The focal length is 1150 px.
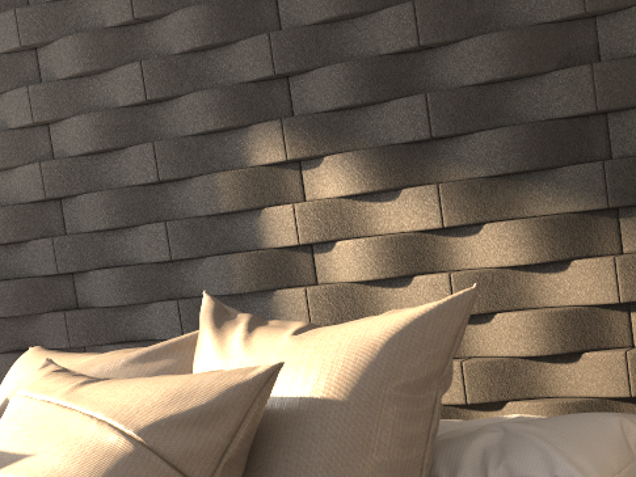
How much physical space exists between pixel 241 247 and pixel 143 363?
0.60m

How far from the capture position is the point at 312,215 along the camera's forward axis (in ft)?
9.14

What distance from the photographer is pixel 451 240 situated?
2.60 metres

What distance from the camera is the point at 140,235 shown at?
314cm

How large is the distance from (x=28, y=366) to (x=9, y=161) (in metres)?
0.93

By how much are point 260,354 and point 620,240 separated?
79 centimetres

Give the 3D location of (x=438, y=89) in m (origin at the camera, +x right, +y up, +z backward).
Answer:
(0.27, 0.33, -2.59)

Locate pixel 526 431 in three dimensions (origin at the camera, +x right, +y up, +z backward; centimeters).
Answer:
(38, -35, -209)

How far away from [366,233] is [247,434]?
88cm

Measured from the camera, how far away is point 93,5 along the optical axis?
318 centimetres

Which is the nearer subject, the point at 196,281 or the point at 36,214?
the point at 196,281

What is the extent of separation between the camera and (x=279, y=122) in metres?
2.81

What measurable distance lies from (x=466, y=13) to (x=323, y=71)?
39 centimetres

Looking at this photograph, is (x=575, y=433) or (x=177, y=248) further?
(x=177, y=248)

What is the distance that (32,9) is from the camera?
327cm

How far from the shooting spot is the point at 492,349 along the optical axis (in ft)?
8.36

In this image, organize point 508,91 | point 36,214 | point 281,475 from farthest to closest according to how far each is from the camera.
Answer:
point 36,214
point 508,91
point 281,475

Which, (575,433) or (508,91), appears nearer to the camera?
(575,433)

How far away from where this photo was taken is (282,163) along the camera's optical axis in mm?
2866

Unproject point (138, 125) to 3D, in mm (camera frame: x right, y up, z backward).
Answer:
(-436, 282, -3117)

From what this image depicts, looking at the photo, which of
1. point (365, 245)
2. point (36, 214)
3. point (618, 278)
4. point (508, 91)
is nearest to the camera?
point (618, 278)

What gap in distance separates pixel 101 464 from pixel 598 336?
1050mm

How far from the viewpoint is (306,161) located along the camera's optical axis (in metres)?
2.83
